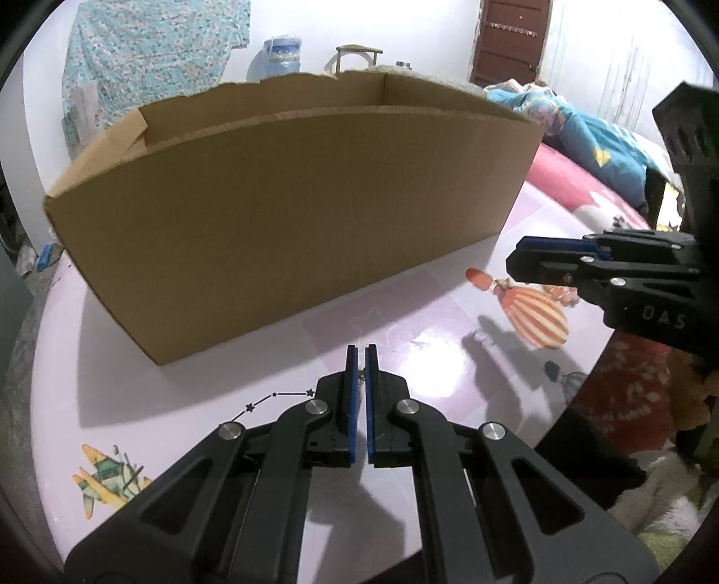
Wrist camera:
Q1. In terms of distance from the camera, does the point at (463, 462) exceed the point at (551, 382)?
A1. no

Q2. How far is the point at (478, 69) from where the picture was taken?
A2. The depth is 82.8 inches.

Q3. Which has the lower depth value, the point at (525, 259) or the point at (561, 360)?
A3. The nearer one is the point at (525, 259).

